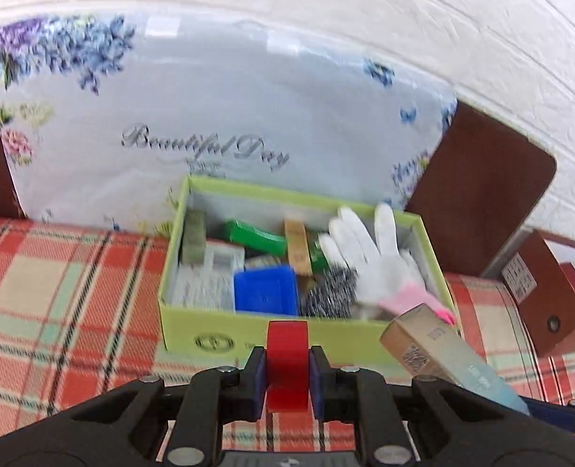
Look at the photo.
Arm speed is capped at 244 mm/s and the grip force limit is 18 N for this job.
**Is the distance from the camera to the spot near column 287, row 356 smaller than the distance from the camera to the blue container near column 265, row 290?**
yes

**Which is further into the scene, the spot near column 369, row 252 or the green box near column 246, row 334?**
the spot near column 369, row 252

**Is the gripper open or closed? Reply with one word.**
Closed

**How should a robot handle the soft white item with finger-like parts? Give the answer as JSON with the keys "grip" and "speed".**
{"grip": "gentle pinch on the fabric", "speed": "slow"}

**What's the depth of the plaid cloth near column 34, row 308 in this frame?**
28.8 centimetres

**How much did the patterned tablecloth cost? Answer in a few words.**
Can't tell from the photo.

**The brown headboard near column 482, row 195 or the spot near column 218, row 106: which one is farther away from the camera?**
the brown headboard

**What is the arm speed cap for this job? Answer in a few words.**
244 mm/s

